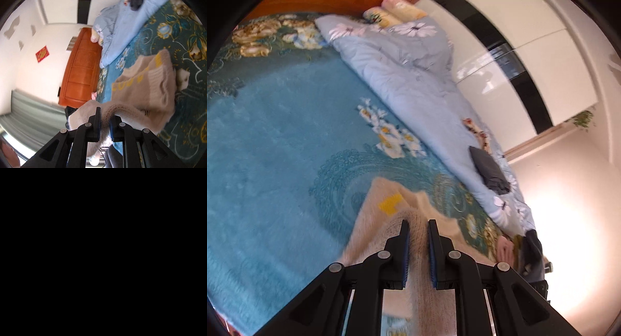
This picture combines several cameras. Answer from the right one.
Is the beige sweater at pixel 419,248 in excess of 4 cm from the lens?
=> Yes
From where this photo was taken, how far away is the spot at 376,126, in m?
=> 0.348 m
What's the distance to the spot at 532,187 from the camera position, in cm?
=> 224.1 cm
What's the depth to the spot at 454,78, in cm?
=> 137.0 cm
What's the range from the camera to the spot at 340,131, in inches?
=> 10.6 in
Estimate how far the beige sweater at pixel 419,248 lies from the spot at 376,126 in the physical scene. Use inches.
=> 12.5 in
